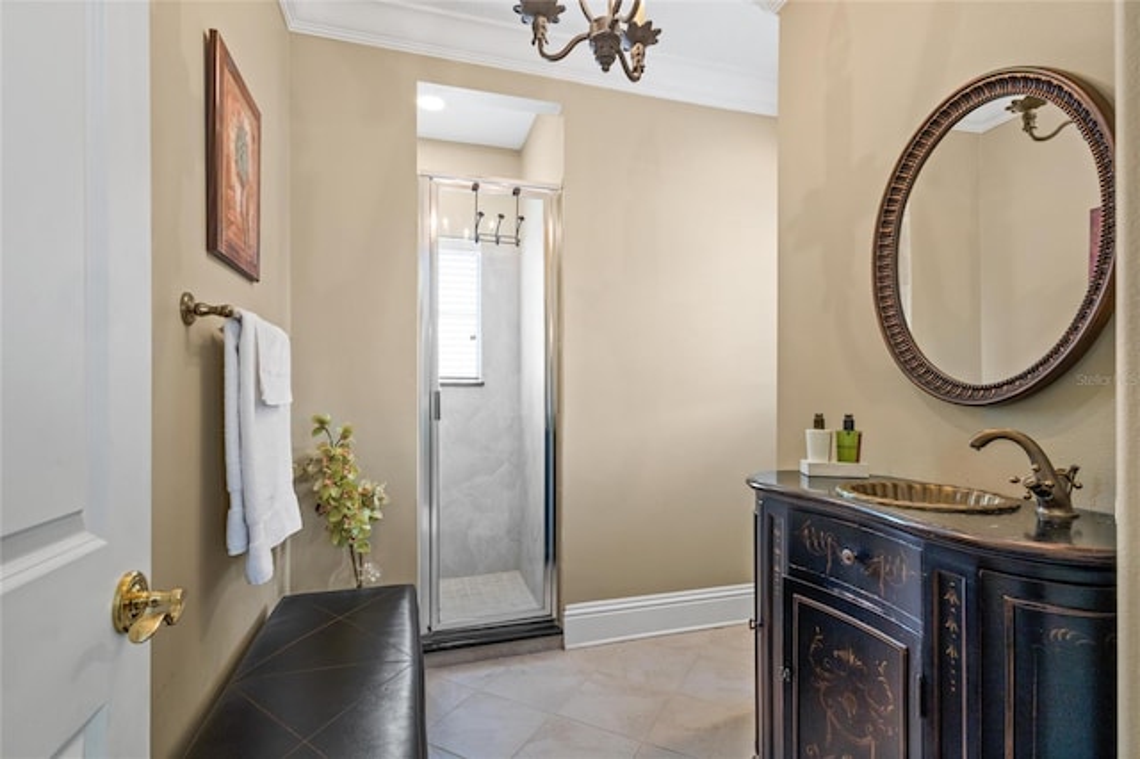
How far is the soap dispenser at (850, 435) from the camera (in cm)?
160.3
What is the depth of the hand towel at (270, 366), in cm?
152.1
